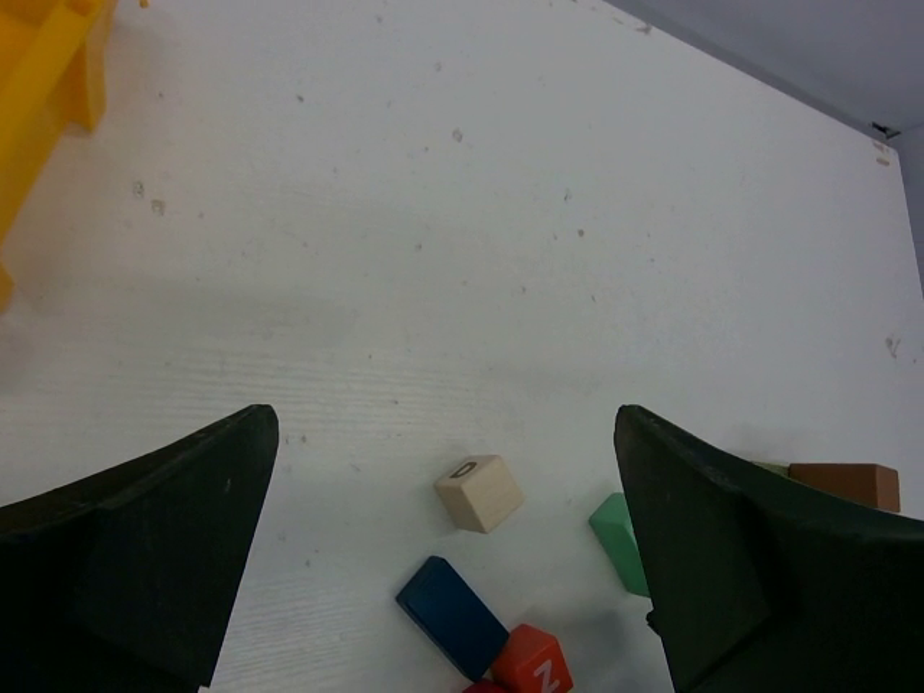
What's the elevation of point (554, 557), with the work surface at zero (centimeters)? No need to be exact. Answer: 0 centimeters
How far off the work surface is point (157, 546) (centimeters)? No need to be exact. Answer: 18 centimeters
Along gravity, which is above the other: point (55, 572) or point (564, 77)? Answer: point (55, 572)
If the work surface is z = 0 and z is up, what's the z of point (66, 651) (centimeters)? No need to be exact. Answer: 19 centimeters
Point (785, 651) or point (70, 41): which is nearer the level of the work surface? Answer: point (70, 41)
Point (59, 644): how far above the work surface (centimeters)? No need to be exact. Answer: 19 centimeters
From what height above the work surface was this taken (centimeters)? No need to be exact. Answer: 28 centimeters
